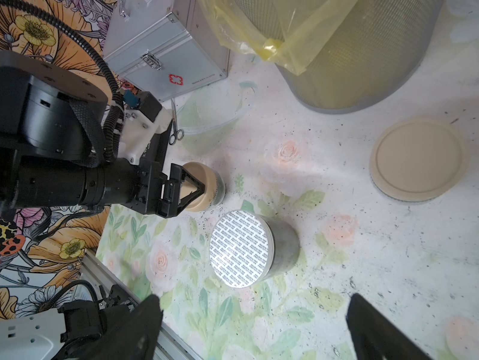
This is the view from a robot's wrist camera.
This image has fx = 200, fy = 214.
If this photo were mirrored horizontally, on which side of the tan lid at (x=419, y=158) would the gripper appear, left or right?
Right.
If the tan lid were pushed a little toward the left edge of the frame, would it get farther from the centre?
No.
